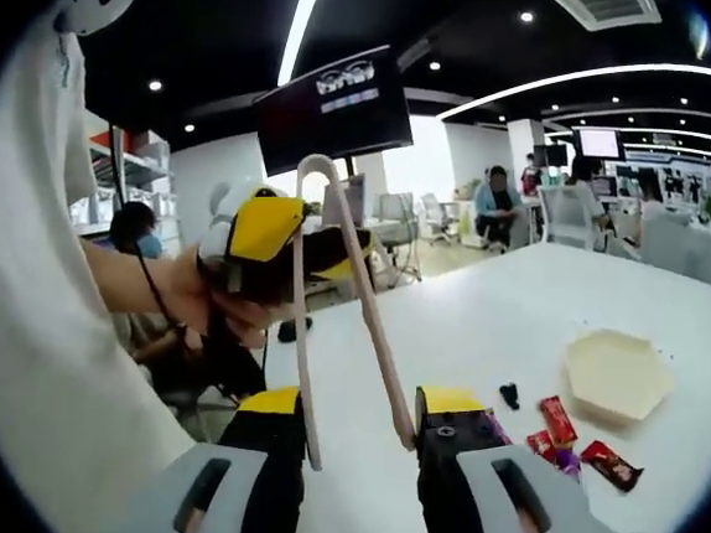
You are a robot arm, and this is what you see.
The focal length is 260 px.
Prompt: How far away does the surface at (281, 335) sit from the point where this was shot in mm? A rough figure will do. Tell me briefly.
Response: That's 568 millimeters.

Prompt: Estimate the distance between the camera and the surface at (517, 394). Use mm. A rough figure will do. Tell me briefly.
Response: Roughly 280 millimeters from the viewpoint.

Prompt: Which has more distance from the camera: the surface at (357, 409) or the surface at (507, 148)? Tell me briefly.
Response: The surface at (507, 148), it's more distant.

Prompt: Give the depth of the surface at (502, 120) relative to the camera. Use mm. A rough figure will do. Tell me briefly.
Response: About 4695 millimeters from the camera.

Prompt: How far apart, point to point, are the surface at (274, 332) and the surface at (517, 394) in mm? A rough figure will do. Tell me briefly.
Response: Looks like 538 millimeters.

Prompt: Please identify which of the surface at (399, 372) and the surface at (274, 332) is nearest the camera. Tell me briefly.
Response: That would be the surface at (399, 372).

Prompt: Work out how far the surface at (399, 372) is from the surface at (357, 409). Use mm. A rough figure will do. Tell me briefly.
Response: I get 101 millimeters.

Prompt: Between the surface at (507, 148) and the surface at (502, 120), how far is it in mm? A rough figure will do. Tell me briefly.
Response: About 683 millimeters, straight-line.

